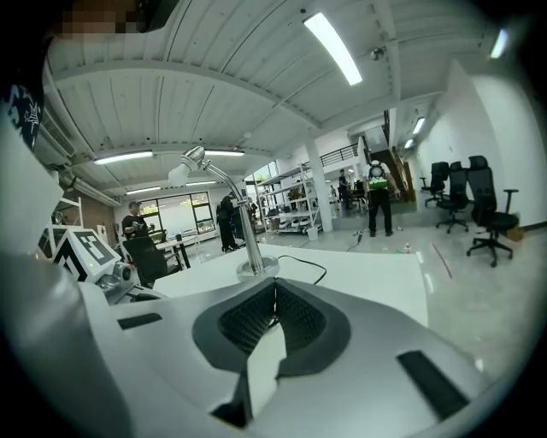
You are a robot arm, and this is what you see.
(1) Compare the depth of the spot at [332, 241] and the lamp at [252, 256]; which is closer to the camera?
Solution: Checking the spot at [332, 241] against the lamp at [252, 256], the one with less depth is the lamp at [252, 256].
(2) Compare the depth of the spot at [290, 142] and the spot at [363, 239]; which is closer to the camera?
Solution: Checking the spot at [290, 142] against the spot at [363, 239], the one with less depth is the spot at [363, 239].
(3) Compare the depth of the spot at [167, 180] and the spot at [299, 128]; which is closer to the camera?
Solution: Checking the spot at [167, 180] against the spot at [299, 128], the one with less depth is the spot at [299, 128].
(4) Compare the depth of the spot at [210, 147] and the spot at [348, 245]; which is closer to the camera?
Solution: Checking the spot at [210, 147] against the spot at [348, 245], the one with less depth is the spot at [348, 245].
